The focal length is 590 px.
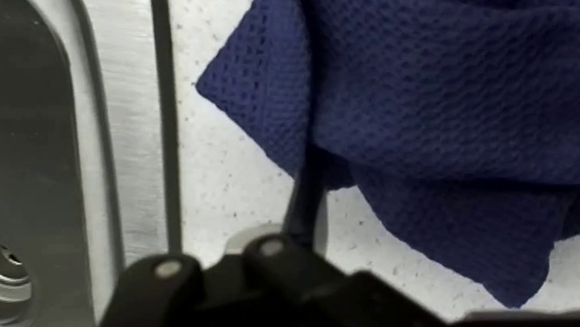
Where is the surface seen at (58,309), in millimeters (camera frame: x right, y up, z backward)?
(-183, -116, -514)

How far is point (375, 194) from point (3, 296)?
435 mm

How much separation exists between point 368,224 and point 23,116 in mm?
219

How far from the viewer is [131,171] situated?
28.8 cm

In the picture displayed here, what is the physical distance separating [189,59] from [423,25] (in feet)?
0.391

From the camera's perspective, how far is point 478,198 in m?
0.216

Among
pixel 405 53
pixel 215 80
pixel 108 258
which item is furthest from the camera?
pixel 108 258

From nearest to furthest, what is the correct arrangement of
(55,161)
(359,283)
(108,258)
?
1. (359,283)
2. (108,258)
3. (55,161)

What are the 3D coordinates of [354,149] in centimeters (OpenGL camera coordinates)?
(2.3, 0.5, -21.0)

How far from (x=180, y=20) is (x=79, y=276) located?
11.80 inches

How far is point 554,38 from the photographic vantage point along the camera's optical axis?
17.5 centimetres

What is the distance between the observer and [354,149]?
0.210 m

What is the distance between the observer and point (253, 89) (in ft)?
0.691

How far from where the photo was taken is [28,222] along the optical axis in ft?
1.576

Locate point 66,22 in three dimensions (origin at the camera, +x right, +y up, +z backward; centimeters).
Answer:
(-9.6, 6.2, -26.9)

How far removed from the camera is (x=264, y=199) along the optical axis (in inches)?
11.16

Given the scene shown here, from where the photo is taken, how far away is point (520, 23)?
171mm

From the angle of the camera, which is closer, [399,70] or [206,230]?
[399,70]

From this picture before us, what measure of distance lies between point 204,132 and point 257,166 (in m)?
0.029

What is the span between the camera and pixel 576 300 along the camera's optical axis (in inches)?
10.70

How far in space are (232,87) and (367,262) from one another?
12.0 cm

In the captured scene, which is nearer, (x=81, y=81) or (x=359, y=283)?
(x=359, y=283)

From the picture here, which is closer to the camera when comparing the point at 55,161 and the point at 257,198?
the point at 257,198
